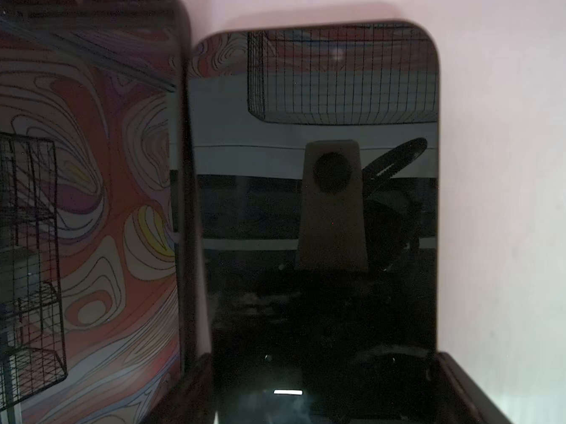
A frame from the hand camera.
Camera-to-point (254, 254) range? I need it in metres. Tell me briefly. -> Close to 0.088 metres.
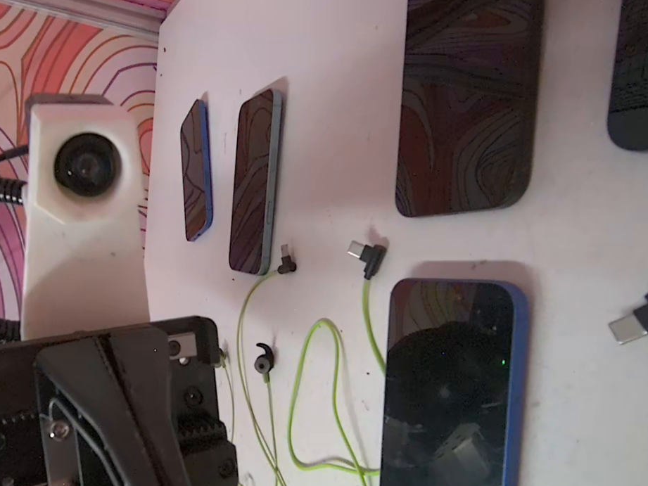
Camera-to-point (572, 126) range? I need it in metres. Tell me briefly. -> Close to 0.234 metres.
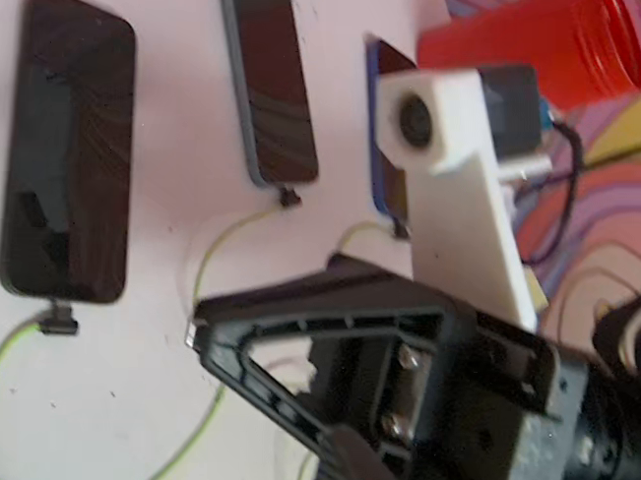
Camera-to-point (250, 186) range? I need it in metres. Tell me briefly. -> Close to 0.437 metres.
